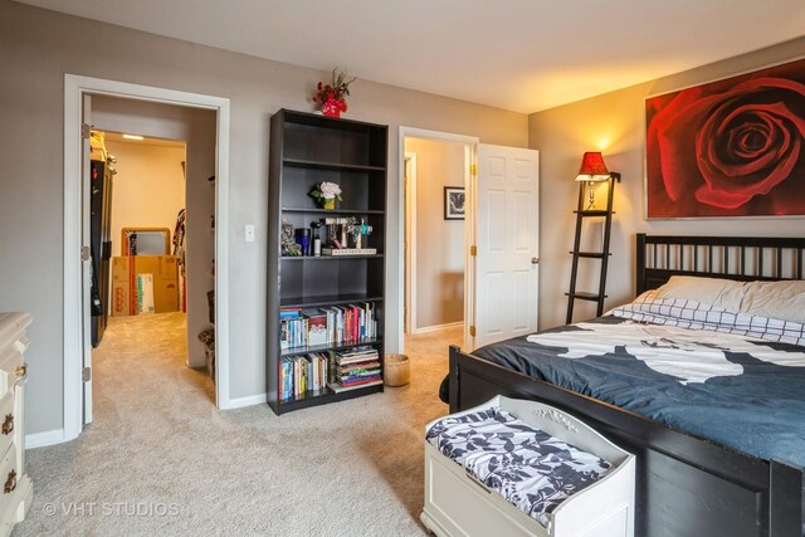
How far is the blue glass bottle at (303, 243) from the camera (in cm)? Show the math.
Opposite edges: (302, 227), (302, 255)
True size ≈ 20.2 cm
Size in the image = 255 - 227 = 28 px
Focal length ≈ 460 px
Distance = focal length × true size / size in the image = 460 × 20.2 / 28 = 331.9 cm
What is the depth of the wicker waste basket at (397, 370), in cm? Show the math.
Opposite edges: (397, 353), (397, 387)
True size ≈ 26.1 cm
Size in the image = 387 - 353 = 34 px
Distance = focal length × true size / size in the image = 460 × 26.1 / 34 = 353.1 cm
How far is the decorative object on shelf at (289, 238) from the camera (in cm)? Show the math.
Opposite edges: (287, 221), (288, 256)
True size ≈ 24.3 cm
Size in the image = √((288 - 287)² + (256 - 221)²) = 35 px
Distance = focal length × true size / size in the image = 460 × 24.3 / 35 = 319.4 cm
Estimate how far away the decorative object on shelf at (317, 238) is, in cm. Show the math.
Opposite edges: (317, 220), (316, 256)
True size ≈ 26.4 cm
Size in the image = √((317 - 316)² + (256 - 220)²) = 36 px
Distance = focal length × true size / size in the image = 460 × 26.4 / 36 = 337.3 cm
